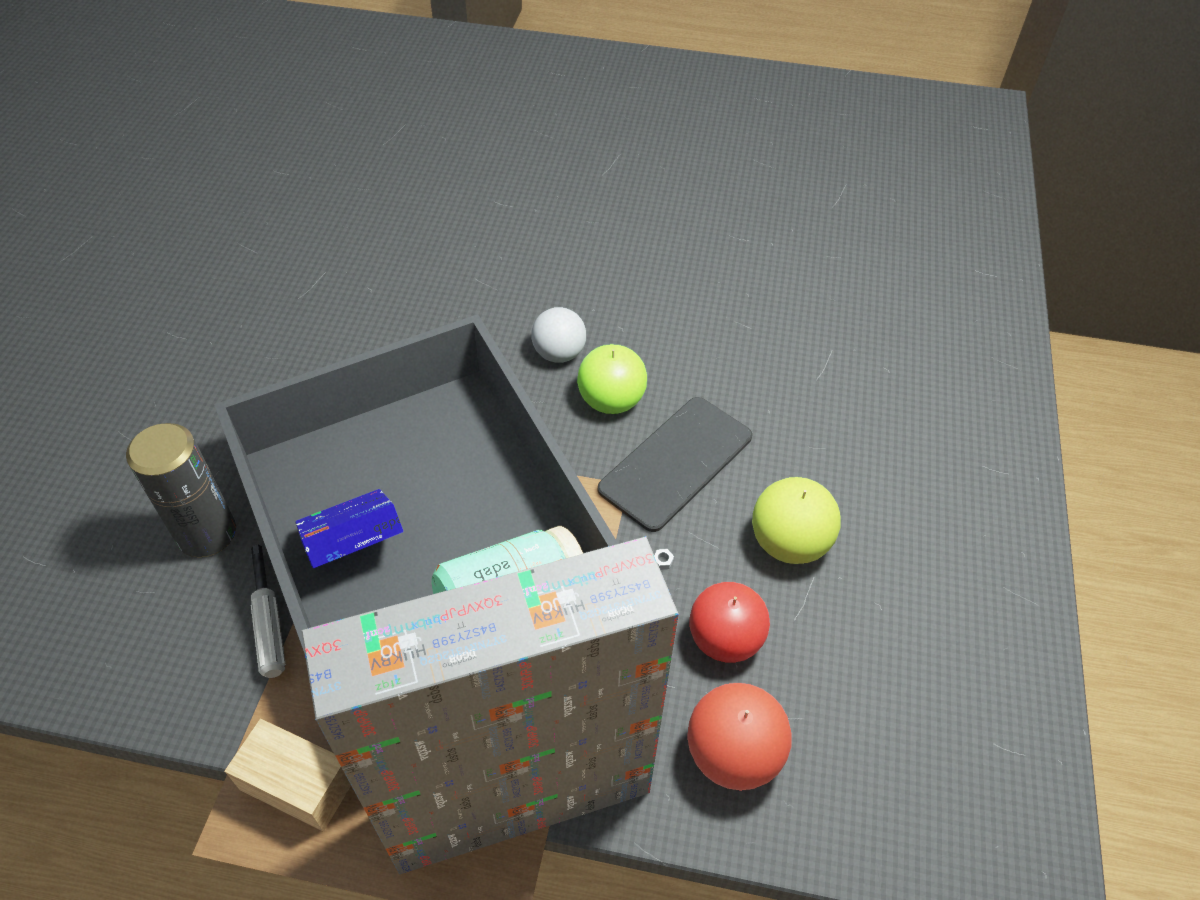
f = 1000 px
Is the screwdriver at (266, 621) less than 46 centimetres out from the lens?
No.
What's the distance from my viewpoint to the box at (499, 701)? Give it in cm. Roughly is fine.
56 centimetres.
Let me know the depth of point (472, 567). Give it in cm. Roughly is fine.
78 centimetres.
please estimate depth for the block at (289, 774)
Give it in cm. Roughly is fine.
74 centimetres.
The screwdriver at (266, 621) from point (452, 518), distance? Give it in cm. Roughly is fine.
19 centimetres.
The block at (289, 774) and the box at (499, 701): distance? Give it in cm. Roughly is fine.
27 centimetres.
